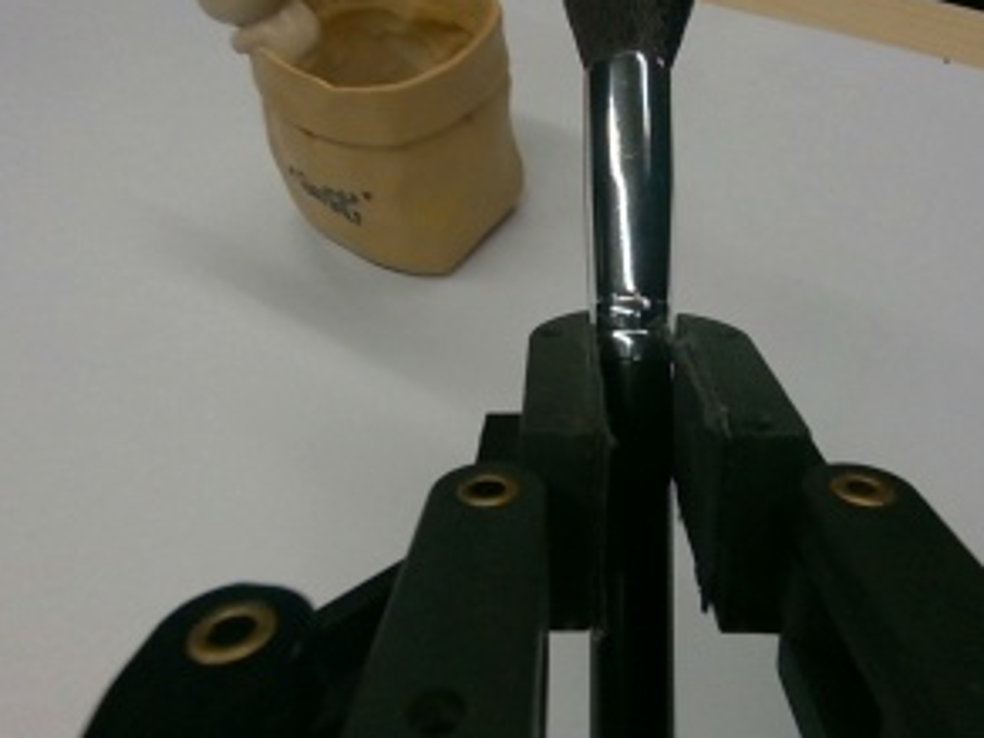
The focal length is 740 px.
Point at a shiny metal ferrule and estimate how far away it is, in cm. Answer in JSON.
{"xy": [628, 79], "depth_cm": 8.8}
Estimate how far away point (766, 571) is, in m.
0.073
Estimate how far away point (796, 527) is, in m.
0.069
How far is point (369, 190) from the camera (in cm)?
21.8
